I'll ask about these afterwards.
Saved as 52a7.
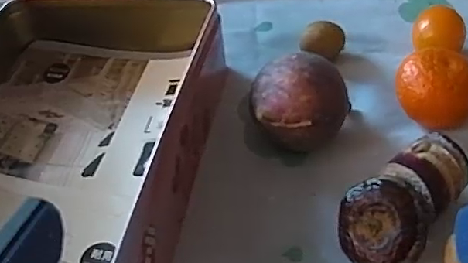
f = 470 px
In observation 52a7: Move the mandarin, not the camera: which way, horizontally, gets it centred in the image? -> left
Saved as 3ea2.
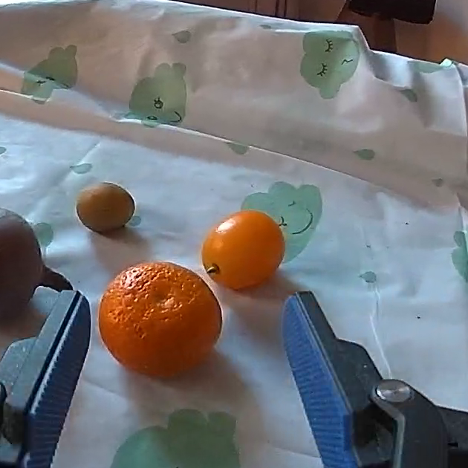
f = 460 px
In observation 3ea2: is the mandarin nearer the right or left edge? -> left
